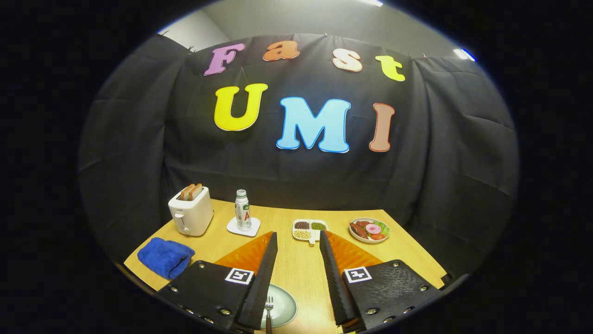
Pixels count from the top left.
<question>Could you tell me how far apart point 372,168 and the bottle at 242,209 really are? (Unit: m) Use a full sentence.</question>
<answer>distance from point 372,168 to the bottle at 242,209 is roughly 0.674 m</answer>
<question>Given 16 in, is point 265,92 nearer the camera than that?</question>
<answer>no</answer>
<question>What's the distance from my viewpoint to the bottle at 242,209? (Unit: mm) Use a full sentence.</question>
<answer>In this image, the depth of the bottle at 242,209 is roughly 472 mm.</answer>
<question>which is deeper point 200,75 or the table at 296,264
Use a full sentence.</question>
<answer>Seen from the camera, of point 200,75 and the table at 296,264 the further one is point 200,75.</answer>
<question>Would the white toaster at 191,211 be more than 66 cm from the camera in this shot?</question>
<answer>no</answer>
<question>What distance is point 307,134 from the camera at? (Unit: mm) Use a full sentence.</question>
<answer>The depth of point 307,134 is 691 mm.</answer>
